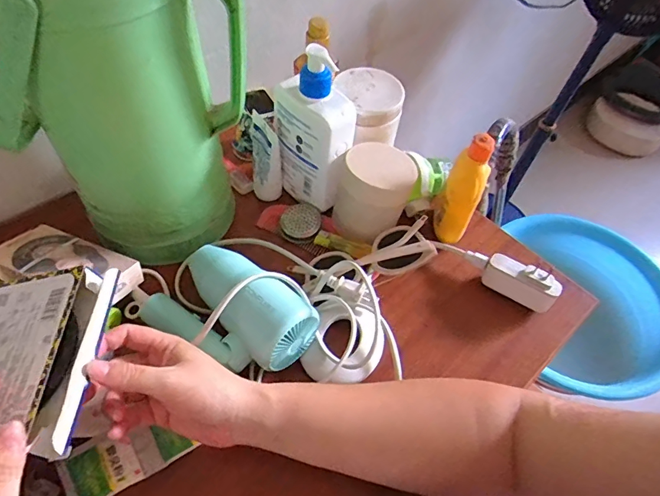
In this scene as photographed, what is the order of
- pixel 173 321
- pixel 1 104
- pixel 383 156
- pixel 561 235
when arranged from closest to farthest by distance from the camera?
pixel 1 104, pixel 173 321, pixel 383 156, pixel 561 235

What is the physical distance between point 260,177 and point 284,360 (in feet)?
0.73

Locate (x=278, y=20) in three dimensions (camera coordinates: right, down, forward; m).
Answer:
(-0.068, -0.302, 0.585)

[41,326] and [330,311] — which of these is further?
[330,311]

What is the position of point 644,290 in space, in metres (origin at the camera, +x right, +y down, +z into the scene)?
(0.568, 0.077, 0.797)

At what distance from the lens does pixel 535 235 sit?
0.89 m

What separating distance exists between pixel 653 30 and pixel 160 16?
3.535 feet

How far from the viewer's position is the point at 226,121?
1.337 feet

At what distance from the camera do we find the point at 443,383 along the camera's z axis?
37.0 centimetres

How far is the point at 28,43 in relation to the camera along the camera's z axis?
27.2 centimetres

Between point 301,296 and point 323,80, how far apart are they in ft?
0.67

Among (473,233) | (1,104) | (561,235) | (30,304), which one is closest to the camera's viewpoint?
(1,104)

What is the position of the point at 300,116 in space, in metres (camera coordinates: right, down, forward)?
(-0.030, -0.131, 0.439)

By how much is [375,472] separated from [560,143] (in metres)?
1.68

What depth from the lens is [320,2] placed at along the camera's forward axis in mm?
604

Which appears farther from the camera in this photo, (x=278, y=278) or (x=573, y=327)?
(x=573, y=327)

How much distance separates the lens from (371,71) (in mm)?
507

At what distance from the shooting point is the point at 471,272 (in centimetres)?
49.4

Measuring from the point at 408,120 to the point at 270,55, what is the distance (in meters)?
0.73

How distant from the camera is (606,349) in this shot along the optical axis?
0.84m

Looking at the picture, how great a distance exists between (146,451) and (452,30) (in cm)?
87.4

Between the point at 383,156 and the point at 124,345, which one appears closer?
the point at 124,345

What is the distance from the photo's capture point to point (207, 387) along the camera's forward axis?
0.33 m
